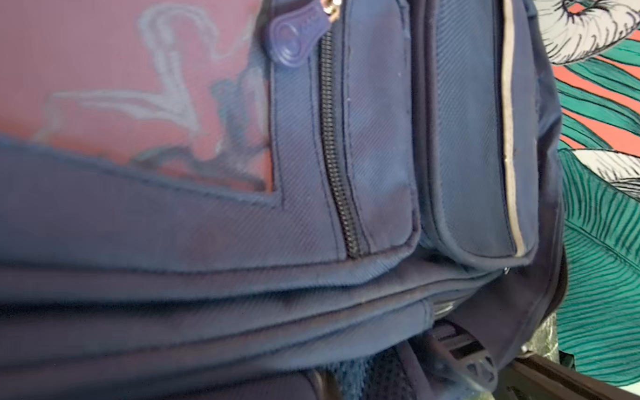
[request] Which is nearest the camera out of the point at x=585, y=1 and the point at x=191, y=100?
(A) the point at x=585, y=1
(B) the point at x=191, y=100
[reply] B
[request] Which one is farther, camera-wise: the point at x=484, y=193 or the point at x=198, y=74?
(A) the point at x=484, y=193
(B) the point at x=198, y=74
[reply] A
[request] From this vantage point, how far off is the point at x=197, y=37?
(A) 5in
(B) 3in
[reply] B
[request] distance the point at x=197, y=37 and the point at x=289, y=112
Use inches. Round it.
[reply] 1in
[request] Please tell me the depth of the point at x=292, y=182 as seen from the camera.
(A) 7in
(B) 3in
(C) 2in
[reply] B
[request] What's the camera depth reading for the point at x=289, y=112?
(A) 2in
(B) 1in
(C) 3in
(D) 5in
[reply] C
